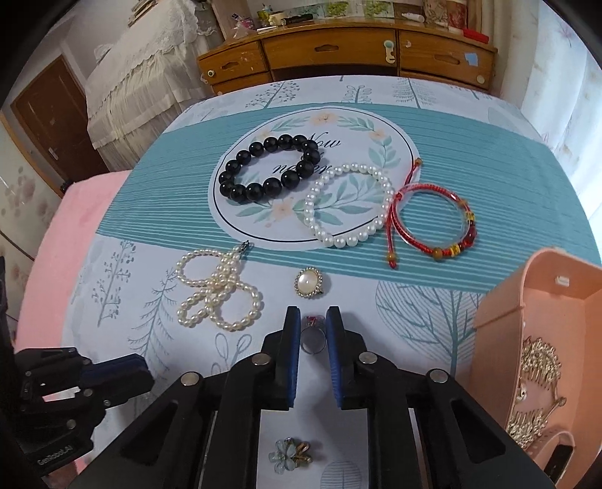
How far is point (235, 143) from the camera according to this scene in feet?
0.79

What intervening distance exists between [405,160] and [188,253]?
201 millimetres

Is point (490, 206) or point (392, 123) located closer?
point (490, 206)

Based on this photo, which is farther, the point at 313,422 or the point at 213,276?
the point at 213,276

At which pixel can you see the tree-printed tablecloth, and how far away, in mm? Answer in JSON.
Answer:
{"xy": [395, 331], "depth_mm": 119}

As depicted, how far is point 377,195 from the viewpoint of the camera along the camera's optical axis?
16.4 centimetres

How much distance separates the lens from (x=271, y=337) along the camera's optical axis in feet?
0.32

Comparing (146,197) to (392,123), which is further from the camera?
(146,197)

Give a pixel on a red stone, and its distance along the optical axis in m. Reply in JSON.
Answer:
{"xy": [313, 337], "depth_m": 0.127}

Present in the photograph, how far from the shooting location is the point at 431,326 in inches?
4.55

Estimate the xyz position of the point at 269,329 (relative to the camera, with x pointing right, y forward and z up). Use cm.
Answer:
(-2.5, 13.4, -4.3)

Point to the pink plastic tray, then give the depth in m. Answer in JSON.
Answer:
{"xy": [500, 301], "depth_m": 0.084}

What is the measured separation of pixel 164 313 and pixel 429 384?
0.18 meters

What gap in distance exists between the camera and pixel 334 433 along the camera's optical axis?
9.9 cm

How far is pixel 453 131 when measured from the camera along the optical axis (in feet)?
0.62

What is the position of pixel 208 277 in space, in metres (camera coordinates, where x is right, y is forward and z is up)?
(-0.076, 0.159, -0.014)

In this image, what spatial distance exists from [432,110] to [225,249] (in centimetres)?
28.4

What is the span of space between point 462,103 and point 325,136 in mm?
225

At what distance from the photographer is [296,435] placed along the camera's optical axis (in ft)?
0.33

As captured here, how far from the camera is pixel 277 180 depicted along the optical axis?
0.578 ft
